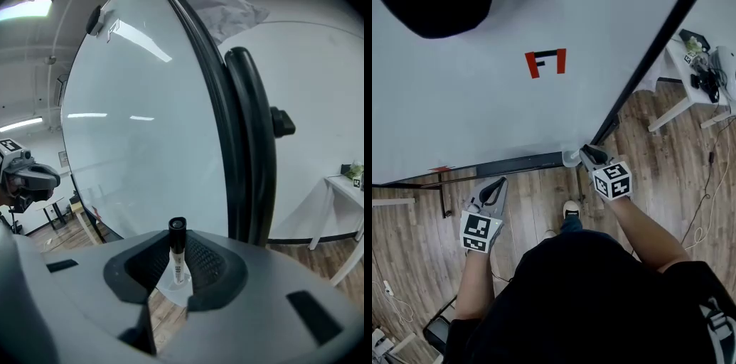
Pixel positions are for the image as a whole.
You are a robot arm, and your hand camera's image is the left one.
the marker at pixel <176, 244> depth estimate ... 10.2 cm
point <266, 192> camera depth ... 7.1 cm
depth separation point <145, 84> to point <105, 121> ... 6.6 cm
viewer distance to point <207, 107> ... 8.0 cm
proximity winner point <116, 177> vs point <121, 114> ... point <121, 114>
